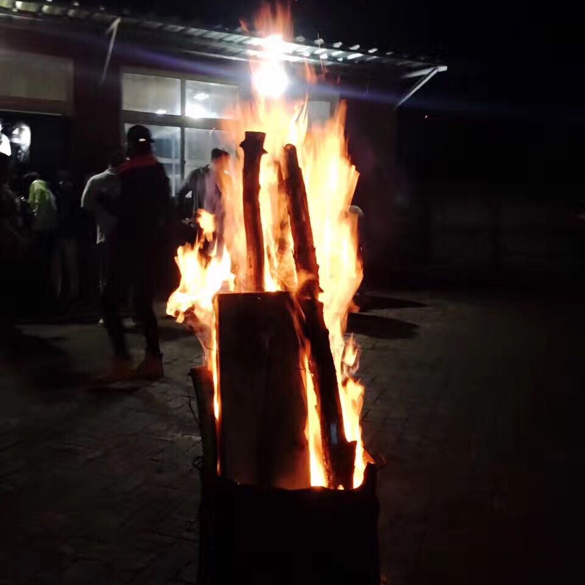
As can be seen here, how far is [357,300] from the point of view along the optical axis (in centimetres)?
1060

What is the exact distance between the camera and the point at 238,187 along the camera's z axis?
2871mm

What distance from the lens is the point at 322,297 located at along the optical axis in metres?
2.92

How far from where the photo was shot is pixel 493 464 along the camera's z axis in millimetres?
4547

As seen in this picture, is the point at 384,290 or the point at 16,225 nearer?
the point at 16,225

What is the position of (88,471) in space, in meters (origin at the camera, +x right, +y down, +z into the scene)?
(-1.30, 1.15, 4.31)

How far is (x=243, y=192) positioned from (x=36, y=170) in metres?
9.13

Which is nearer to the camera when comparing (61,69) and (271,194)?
(271,194)

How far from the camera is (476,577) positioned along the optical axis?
3174 mm

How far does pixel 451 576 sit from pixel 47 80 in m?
10.2

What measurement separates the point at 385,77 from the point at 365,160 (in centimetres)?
176

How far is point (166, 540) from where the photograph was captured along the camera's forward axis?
3469mm

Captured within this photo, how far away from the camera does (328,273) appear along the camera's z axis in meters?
2.95

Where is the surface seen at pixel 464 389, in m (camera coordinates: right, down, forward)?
(1.62, 0.92, 6.35)

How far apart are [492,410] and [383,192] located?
9.83 metres

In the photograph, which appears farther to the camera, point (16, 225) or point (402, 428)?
point (16, 225)

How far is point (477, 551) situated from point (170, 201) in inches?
172

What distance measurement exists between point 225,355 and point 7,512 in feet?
6.95

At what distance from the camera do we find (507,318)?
1042 cm

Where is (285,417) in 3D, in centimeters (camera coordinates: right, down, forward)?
(-3, 45, 243)

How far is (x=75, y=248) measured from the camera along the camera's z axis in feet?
32.8

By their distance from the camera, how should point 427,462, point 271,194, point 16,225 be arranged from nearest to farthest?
point 271,194, point 427,462, point 16,225

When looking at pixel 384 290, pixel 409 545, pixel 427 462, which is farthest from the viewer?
pixel 384 290
